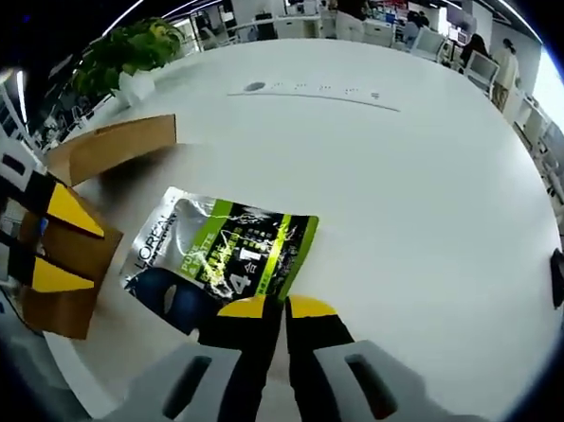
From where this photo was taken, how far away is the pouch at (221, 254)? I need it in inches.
5.9 inches

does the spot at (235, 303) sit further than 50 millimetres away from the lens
yes

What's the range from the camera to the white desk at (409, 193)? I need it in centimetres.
16.1 centimetres

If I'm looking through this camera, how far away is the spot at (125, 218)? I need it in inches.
7.4 inches

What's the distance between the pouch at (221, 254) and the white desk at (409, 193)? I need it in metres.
0.175 metres

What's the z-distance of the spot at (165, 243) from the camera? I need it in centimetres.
16.1 centimetres

